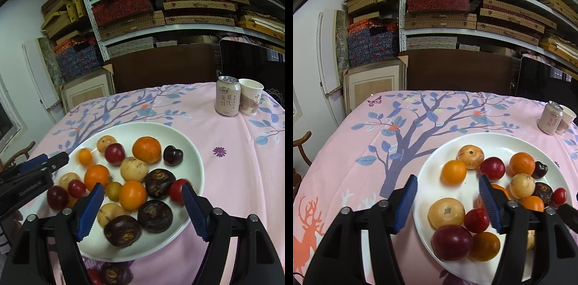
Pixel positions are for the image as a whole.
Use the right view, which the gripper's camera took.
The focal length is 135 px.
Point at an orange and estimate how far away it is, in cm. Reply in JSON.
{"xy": [453, 172], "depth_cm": 18.8}
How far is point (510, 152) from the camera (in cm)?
24.9
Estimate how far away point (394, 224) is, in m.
0.061
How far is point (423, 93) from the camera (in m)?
0.457
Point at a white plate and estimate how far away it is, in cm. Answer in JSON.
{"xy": [494, 136], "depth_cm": 25.5}
